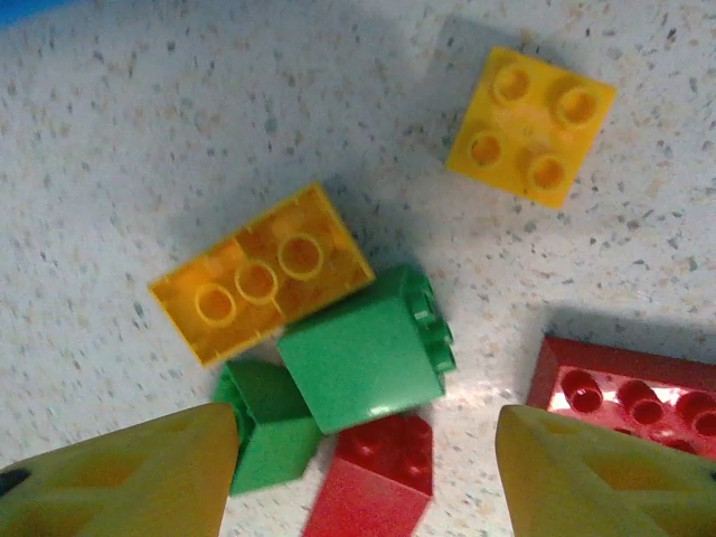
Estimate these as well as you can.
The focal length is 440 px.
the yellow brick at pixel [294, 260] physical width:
3.0 cm
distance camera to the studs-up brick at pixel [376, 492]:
13.0 cm
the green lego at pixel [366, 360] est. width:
4.5 cm
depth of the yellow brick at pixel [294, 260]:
12.5 cm
